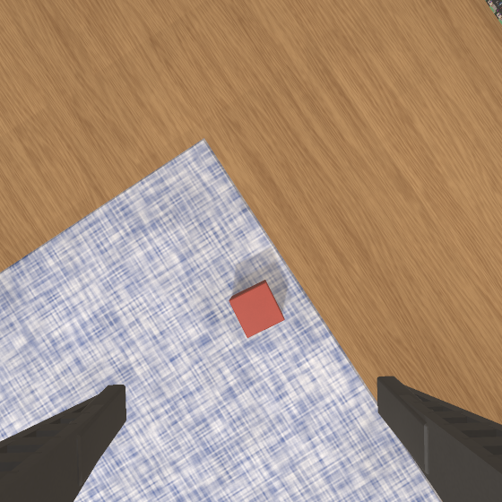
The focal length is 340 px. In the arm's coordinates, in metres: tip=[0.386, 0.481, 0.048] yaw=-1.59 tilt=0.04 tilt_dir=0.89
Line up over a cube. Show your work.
Cube: at (256, 308)
Spot straight below the gripper: (255, 321)
Error right in the picture ~ 0.001 m
Error up in the picture ~ 0.010 m
Picture right, in the arm's axes = (cos(yaw), sin(yaw)) = (cos(-1.59), sin(-1.59)) = (-0.019, -1.000)
Picture up, in the arm's axes = (-sin(yaw), cos(yaw)) = (1.000, -0.019)
Move = error right * picture right + error up * picture up = 0.001 * (-0.019, -1.000) + 0.010 * (1.000, -0.019) = (0.010, -0.001) m
New position = tip + move = (0.386, 0.481) + (0.010, -0.001) = (0.396, 0.480) m
Distance to move = sqrt(0.010**2 + (-0.001)**2) = 0.010 m
Lined up before moving (within 0.02 m)? 0.010 < 0.02, so yes
